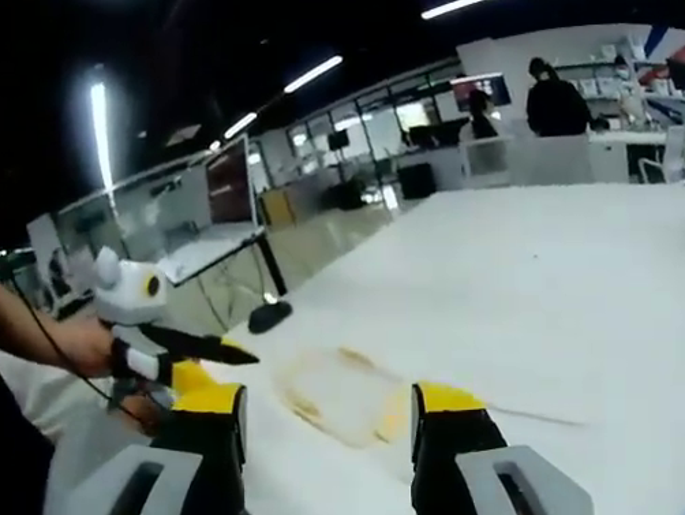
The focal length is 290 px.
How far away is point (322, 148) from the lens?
5157 mm

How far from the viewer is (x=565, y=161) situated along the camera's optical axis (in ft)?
3.334

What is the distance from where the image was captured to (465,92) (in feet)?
8.419

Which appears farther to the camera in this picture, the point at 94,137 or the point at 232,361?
the point at 94,137

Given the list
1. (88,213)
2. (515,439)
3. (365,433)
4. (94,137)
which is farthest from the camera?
(88,213)

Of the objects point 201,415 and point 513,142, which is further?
point 513,142

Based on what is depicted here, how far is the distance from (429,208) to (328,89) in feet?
16.237

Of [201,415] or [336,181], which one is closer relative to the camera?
[201,415]

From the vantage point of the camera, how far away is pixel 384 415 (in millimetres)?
288

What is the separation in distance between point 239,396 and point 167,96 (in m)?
4.359

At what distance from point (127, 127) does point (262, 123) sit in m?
2.679

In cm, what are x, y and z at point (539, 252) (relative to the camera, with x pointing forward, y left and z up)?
(49.6, -40.7, 0.8)

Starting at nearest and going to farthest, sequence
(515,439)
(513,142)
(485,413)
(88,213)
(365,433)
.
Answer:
(485,413), (515,439), (365,433), (513,142), (88,213)

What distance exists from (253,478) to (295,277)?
2.639m

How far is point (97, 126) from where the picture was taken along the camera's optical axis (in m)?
2.444

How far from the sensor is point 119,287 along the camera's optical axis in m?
0.226

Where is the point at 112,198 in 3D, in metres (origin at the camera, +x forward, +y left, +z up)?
(3.919, 4.131, 1.036)

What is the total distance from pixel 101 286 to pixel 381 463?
1.088ft

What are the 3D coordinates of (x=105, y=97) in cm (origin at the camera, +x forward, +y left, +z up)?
(211.7, 273.8, 186.0)

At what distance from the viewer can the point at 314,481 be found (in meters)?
0.224

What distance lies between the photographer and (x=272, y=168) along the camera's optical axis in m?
5.254

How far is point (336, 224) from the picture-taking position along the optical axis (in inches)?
169.53

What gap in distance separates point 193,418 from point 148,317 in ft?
0.796
